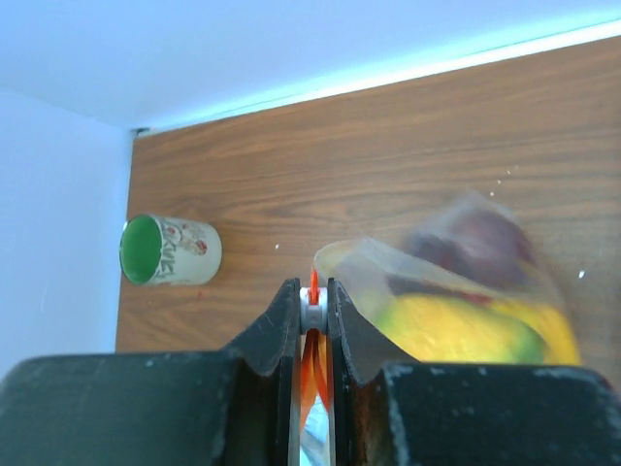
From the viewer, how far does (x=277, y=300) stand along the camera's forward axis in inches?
4.54

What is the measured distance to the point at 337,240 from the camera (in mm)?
488

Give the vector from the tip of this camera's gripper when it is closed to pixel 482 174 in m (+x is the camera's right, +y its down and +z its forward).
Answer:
(0.175, -0.086, 0.251)

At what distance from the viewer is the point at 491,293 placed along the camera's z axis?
0.390 m

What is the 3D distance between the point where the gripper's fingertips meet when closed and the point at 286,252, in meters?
0.383

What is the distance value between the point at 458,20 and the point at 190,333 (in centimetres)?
56.7

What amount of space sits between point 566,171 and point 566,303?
12.5 centimetres

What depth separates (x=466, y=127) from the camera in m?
0.413

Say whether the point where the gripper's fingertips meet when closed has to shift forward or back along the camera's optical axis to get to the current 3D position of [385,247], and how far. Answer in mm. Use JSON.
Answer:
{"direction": "forward", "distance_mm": 302}

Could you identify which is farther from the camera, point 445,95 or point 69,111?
point 69,111

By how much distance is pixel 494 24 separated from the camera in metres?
0.385

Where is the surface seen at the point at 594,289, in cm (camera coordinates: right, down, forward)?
(24.9, 4.6, 34.0)

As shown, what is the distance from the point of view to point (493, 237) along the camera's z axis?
38.8 centimetres

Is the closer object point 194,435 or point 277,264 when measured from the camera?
point 194,435

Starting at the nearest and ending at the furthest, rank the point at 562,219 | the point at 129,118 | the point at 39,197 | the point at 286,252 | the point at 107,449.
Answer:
the point at 107,449, the point at 562,219, the point at 286,252, the point at 39,197, the point at 129,118

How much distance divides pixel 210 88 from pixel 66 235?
1.288 ft

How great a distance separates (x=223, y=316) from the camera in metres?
0.585

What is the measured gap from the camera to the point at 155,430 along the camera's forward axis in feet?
0.098

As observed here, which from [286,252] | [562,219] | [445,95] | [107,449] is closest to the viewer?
[107,449]

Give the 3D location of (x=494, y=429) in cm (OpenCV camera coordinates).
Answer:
(1.4, 1.5, 3.0)

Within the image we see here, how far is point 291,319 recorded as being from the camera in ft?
0.324

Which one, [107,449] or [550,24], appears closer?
[107,449]

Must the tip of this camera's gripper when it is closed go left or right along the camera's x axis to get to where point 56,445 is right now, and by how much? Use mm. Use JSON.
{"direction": "left", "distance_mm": 19}

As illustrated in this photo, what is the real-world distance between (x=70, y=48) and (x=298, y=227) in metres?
0.371

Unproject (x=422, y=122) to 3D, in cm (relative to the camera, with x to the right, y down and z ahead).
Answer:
(12.1, -13.4, 44.0)

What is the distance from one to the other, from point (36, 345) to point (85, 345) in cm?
8.4

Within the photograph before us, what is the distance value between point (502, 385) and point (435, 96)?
17.89 inches
